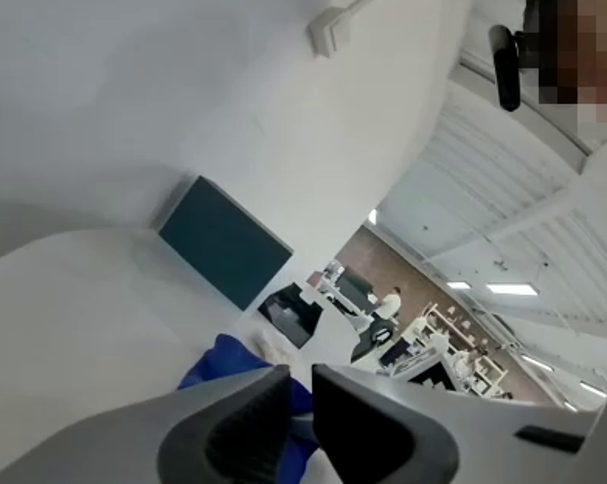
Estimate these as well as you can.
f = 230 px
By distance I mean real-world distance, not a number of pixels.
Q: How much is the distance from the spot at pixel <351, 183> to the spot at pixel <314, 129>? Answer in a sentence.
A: Taking depth into account, the spot at pixel <351, 183> and the spot at pixel <314, 129> are 2.0ft apart.
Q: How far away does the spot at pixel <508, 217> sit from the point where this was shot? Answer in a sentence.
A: From the viewpoint of this photo, the spot at pixel <508, 217> is 6.6ft away.
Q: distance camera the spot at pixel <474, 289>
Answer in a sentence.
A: From the lens, the spot at pixel <474, 289> is about 12.5ft away.
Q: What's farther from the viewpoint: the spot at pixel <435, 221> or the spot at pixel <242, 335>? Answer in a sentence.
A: Of the spot at pixel <435, 221> and the spot at pixel <242, 335>, the one farther from the camera is the spot at pixel <435, 221>.
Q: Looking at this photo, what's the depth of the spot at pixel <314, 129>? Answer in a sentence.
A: The distance from the camera to the spot at pixel <314, 129> comes out to 2.1ft.
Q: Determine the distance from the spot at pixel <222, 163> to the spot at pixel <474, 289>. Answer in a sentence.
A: Measured point to point, the spot at pixel <222, 163> and the spot at pixel <474, 289> are 16.0ft apart.
